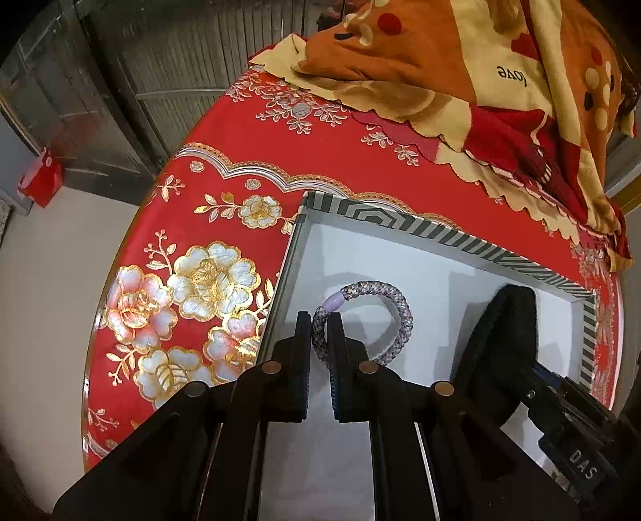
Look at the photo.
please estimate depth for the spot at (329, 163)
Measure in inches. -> About 7.7 in.
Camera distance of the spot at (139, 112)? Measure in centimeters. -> About 61.8 cm.
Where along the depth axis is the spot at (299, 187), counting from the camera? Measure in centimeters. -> About 18.5 cm.
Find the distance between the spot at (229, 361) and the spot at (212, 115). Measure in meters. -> About 0.214 m.
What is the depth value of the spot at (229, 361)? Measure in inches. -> About 5.6 in.
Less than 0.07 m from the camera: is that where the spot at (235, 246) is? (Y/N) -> N.
